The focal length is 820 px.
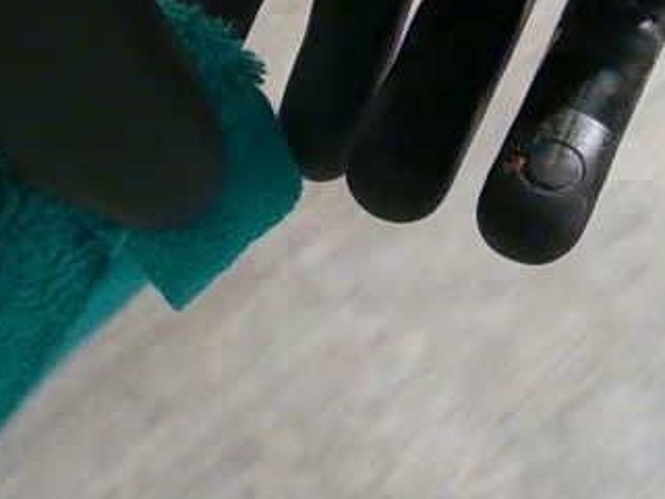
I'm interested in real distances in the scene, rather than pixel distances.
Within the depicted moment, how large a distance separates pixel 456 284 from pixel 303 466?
0.687 ft

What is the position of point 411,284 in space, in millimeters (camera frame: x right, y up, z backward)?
(69, -31, -739)

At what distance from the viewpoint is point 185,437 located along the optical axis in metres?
0.693

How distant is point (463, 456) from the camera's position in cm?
69.5

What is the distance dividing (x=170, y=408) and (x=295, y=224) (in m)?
0.199

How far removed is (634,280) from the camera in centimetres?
74.5

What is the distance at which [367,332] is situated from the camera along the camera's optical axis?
2.378 feet

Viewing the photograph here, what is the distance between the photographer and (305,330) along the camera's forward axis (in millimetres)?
724

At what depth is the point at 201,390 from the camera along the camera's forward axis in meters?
0.706

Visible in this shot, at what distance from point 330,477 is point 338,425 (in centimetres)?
4.3

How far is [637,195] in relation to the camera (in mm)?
771

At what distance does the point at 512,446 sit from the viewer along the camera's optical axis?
0.699m

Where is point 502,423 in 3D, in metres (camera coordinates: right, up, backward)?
(0.143, -0.147, -0.704)

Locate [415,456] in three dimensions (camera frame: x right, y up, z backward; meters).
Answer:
(0.069, -0.174, -0.694)

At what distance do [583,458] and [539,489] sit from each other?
46 mm

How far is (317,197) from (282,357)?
0.501ft

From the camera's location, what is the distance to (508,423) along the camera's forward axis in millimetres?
704

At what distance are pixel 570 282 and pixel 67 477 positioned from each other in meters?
0.471
